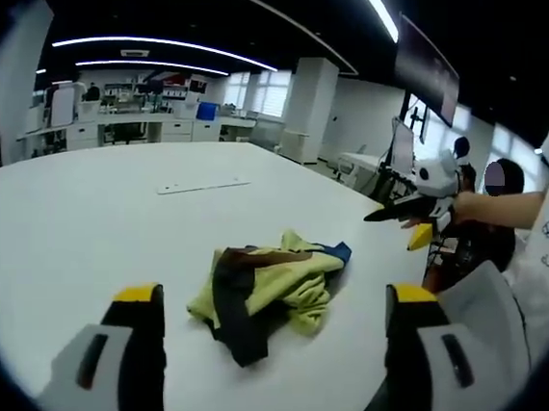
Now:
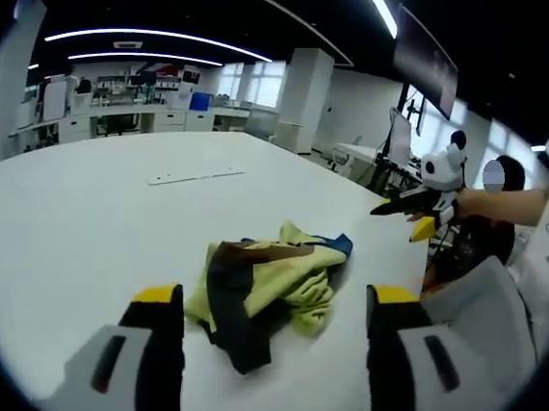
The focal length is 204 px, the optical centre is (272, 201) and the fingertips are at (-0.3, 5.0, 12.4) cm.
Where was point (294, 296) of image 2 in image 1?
[291, 298]
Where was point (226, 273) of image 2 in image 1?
[231, 276]
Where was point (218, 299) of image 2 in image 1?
[222, 299]
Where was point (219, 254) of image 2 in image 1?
[224, 259]
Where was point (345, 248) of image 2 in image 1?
[343, 255]
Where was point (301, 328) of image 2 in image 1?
[299, 327]
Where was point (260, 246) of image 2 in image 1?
[261, 252]
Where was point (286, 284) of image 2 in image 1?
[284, 286]
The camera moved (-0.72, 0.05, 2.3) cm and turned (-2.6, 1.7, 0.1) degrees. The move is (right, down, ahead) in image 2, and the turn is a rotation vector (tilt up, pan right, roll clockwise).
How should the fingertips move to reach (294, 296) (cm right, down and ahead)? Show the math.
In image 1: (291, 298)
Lens distortion: small
Without the rotation = (291, 298) rotated by (2.6, -1.7, -0.1) degrees = (285, 287)
Parallax in x = 285 - 294 = -9 px, too small to triangulate
Estimated depth ~ 20.0 cm
Right of the camera ~ 2.3 cm
Down from the camera ~ 10.3 cm
Offset = (right, down, depth) - fingertips = (2.3, 10.3, 20.0) - (-0.3, 5.0, 12.4) = (2.6, 5.3, 7.6) cm
If I closed now, would that point be between the fingertips? no
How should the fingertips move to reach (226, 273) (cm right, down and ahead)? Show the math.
In image 1: (231, 276)
Lens distortion: small
Without the rotation = (231, 276) rotated by (2.6, -1.7, -0.1) degrees = (225, 266)
Parallax in y = 266 - 273 = -7 px, too small to triangulate
Estimated depth ~ 20.5 cm
Right of the camera ~ -4.9 cm
Down from the camera ~ 7.8 cm
Offset = (right, down, depth) - fingertips = (-4.9, 7.8, 20.5) - (-0.3, 5.0, 12.4) = (-4.6, 2.8, 8.1) cm
If I closed now, would that point be between the fingertips? no
